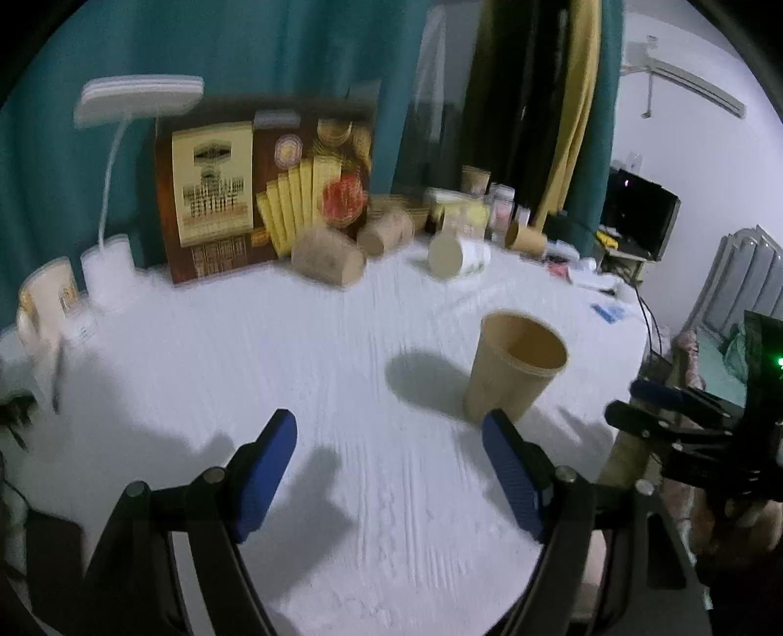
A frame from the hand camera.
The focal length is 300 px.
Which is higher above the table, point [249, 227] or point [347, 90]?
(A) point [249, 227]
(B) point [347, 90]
B
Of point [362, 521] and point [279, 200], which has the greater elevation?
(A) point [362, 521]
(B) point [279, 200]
B
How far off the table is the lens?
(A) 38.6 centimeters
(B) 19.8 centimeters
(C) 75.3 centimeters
B
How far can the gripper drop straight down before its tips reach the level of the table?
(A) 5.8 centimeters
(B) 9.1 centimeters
B
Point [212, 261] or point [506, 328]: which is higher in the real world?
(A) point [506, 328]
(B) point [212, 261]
A
